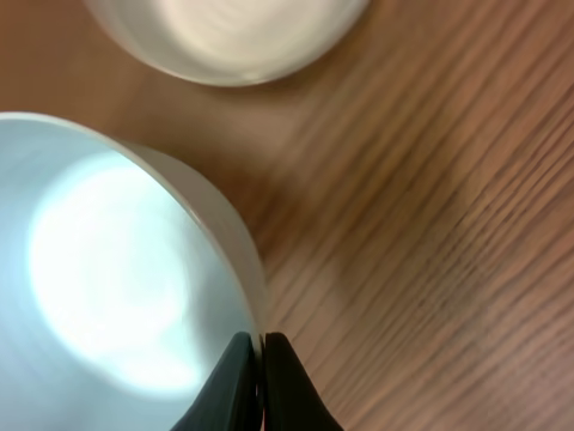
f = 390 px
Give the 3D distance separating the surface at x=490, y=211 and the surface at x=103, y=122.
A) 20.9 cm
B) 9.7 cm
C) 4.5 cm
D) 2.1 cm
A)
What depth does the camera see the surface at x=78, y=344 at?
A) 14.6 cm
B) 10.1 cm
A)
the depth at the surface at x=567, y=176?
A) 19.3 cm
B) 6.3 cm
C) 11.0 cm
A)
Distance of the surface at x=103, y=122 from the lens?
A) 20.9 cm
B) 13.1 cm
A)
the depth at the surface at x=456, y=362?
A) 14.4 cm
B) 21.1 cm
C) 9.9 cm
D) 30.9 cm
B)
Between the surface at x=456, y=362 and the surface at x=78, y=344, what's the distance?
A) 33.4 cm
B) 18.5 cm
B)
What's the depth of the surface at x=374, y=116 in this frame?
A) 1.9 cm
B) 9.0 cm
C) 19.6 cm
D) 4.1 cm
C)
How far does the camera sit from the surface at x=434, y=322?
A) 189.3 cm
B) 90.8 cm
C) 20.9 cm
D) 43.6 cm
C)
